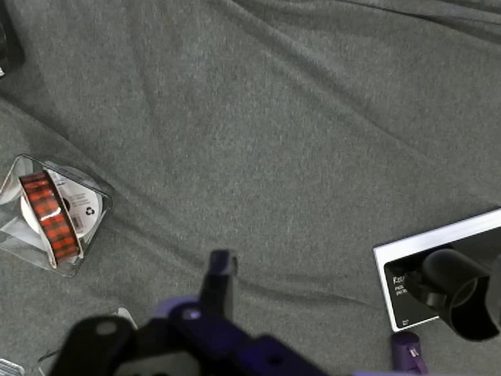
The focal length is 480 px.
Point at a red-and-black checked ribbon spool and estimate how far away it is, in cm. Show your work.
Location: (40, 190)
Edge pixels: (34, 173), (66, 257)
Size in pixels = sqrt((66 - 34)^2 + (257 - 173)^2) = 90 px
Real size: about 8.5 cm
Distance from the camera = focal length * real size / size in pixels = 480 * 8.5 / 90 = 45.3 cm
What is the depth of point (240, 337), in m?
0.104
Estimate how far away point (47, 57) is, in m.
0.507
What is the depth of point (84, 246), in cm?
54.4
